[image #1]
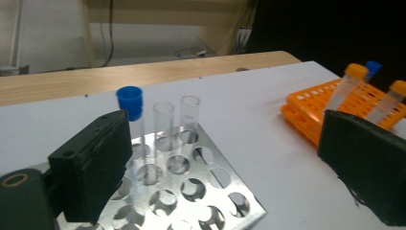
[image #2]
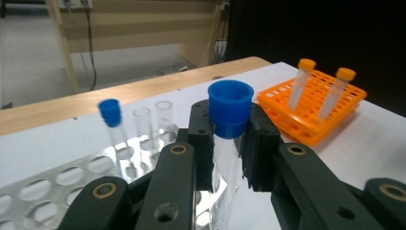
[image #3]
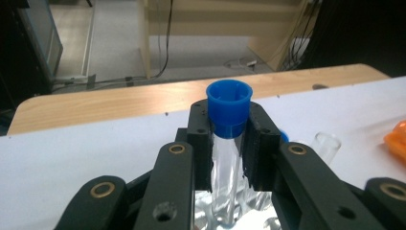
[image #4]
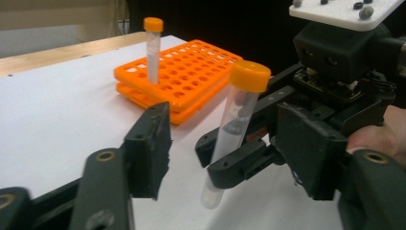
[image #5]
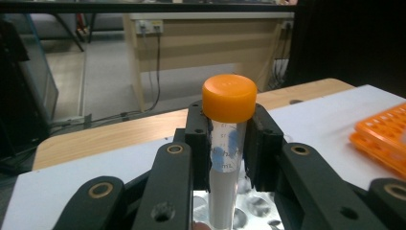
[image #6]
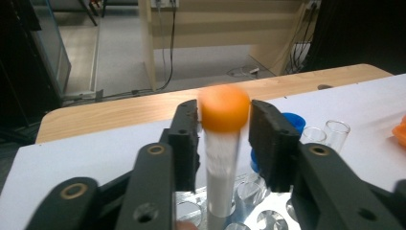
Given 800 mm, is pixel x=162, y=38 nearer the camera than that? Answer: No
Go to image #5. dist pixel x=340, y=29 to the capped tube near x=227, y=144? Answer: 1492 mm
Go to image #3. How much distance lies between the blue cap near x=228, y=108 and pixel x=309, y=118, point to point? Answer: 296 mm
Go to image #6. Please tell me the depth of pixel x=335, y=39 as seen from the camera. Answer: 1280 mm
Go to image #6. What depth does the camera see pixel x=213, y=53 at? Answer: 2279 mm
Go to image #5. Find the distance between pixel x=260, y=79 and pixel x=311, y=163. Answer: 2048 mm
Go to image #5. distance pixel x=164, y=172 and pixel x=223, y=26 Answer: 1661 mm
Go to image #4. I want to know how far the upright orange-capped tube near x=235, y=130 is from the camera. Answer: 121 mm
